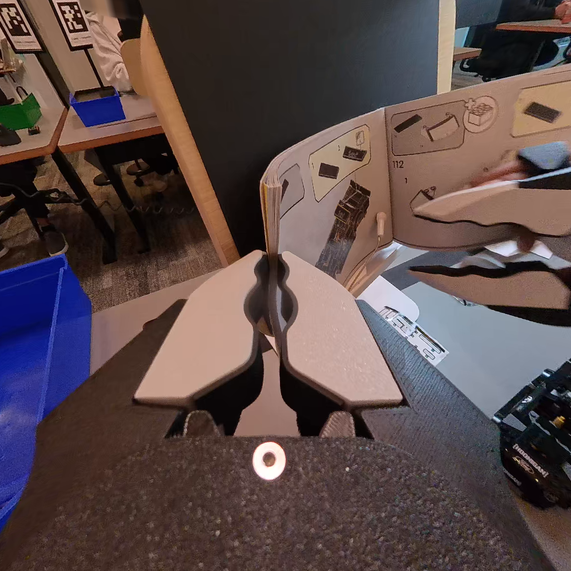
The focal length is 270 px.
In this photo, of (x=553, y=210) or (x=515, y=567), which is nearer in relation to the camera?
(x=515, y=567)

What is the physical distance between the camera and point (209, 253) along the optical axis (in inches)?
64.22

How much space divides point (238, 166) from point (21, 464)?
0.418 m

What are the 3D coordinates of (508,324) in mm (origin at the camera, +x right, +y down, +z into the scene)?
(320, 54, 407)

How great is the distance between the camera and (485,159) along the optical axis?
0.680 feet

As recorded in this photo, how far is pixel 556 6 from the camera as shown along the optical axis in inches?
91.24

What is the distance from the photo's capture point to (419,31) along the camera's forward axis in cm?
23.7

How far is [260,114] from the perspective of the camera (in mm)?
154

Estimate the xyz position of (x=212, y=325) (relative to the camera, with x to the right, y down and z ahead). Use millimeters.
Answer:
(-23, 12, 83)

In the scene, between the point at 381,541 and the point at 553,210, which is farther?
the point at 553,210

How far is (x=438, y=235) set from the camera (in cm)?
24.3

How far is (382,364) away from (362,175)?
0.616 ft

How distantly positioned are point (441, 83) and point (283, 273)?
12.49 inches

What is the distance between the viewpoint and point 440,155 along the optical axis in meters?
0.221

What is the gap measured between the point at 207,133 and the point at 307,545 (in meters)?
0.160

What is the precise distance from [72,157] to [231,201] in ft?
12.313

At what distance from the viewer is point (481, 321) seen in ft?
1.353

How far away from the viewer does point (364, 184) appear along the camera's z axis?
224mm

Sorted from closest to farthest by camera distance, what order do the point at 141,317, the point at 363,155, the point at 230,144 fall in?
1. the point at 230,144
2. the point at 363,155
3. the point at 141,317

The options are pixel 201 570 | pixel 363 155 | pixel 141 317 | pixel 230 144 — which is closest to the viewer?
pixel 201 570

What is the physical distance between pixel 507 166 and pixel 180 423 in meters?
0.250

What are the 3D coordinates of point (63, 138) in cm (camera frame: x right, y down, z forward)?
(-99.6, -66.1, 113.1)
